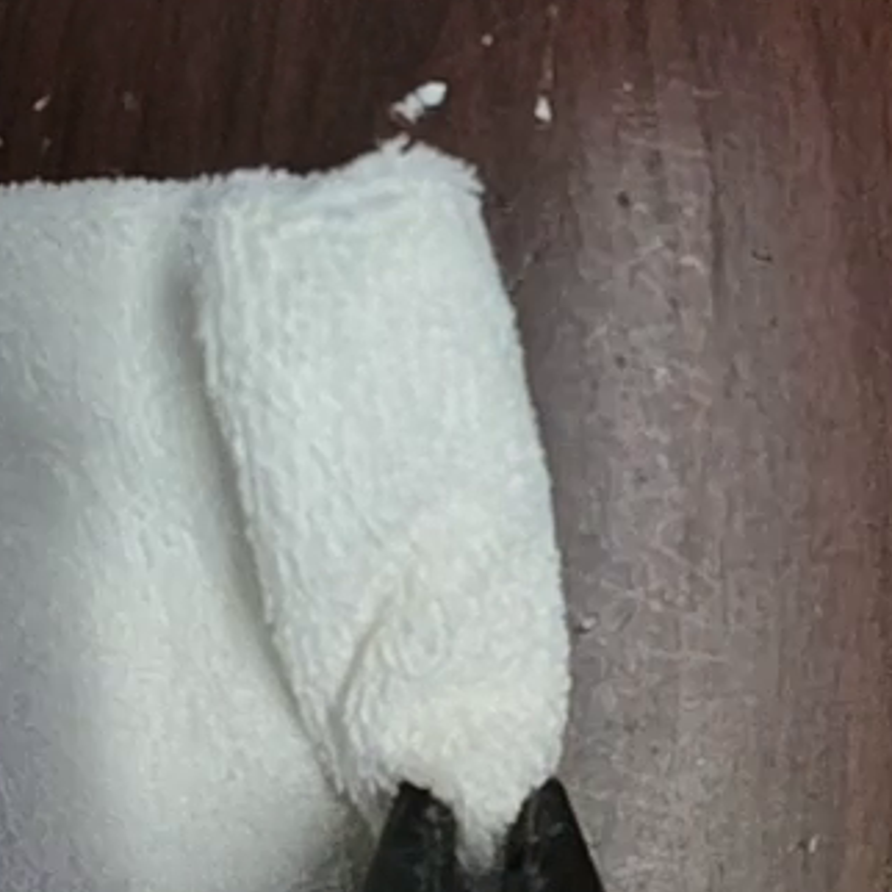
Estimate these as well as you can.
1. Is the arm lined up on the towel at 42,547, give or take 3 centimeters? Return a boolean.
False
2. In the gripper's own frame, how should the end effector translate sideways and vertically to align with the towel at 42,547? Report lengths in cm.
5.0 centimeters to the left, 2.5 centimeters up
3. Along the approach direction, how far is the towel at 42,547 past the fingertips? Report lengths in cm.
1.5 centimeters
